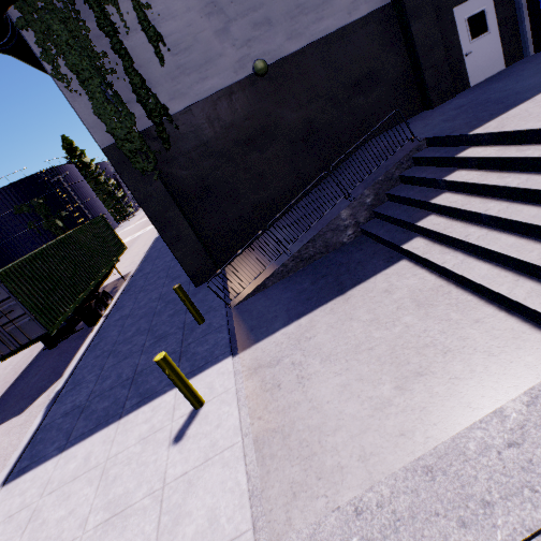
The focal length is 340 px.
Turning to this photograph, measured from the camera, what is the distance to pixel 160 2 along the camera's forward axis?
9.78m

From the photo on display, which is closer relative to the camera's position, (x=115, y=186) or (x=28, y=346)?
(x=28, y=346)

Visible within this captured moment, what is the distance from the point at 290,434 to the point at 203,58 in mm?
10430

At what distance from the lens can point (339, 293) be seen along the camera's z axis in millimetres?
7078

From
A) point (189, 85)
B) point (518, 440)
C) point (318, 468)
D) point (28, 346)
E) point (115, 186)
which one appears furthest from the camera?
point (115, 186)

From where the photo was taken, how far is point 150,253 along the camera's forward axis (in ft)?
73.0

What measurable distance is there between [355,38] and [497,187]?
794cm

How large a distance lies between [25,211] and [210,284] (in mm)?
53022

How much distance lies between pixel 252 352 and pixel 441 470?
4.09m

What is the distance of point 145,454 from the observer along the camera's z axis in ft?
18.8

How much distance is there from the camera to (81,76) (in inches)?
375

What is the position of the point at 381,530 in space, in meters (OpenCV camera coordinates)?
(1.05, 2.44, 3.12)

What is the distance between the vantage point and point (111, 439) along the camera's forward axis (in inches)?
260

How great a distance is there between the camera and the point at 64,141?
221ft

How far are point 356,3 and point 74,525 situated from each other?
14.1 meters

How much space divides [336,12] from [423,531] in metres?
12.7

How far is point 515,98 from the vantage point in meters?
7.67

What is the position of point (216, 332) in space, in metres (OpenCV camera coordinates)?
(-1.25, 1.47, 8.27)

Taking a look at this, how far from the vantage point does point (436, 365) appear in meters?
4.34

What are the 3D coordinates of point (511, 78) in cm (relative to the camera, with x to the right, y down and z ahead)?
(714, -566, 963)

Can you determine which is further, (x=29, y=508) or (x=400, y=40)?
(x=400, y=40)

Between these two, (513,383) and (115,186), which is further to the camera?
(115,186)

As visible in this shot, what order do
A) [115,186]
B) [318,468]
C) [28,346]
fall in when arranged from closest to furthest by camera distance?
[318,468] < [28,346] < [115,186]
